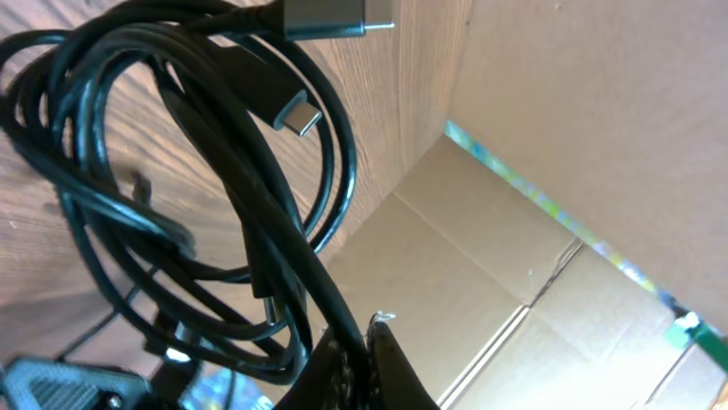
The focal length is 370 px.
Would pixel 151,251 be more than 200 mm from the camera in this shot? no
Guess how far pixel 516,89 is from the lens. The camera is 63.7 cm from pixel 516,89.
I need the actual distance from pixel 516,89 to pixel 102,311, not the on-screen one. Just about 65.8 cm.
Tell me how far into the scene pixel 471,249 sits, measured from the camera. I'd estimate 92.1 cm.
